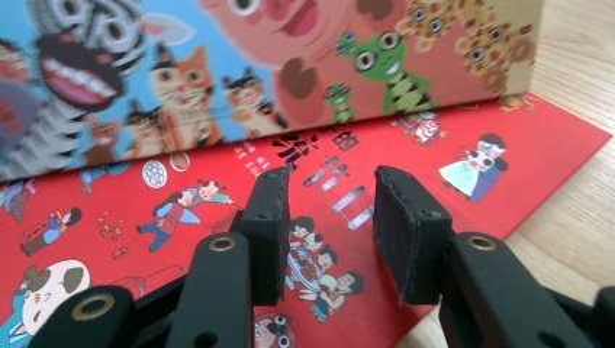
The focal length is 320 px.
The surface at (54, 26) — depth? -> 116 millimeters
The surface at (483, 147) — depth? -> 121 millimeters
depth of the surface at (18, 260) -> 125 millimeters
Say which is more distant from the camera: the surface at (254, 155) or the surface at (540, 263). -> the surface at (254, 155)
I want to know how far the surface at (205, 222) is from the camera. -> 122 millimeters
